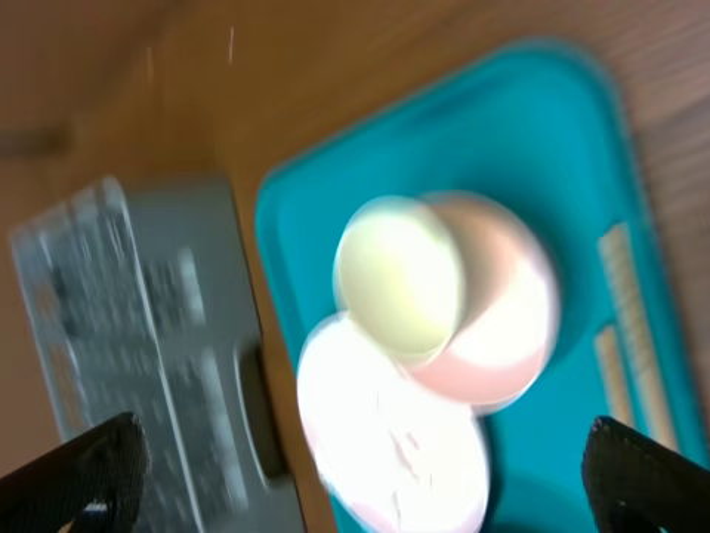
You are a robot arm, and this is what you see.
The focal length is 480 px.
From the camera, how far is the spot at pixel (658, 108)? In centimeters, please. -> 21.9
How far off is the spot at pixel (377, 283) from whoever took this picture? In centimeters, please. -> 24.2
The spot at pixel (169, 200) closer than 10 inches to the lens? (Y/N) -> N
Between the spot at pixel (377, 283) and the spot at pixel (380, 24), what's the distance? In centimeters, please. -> 18.4
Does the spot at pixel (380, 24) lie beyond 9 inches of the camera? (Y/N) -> Y
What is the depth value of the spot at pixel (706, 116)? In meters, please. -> 0.207
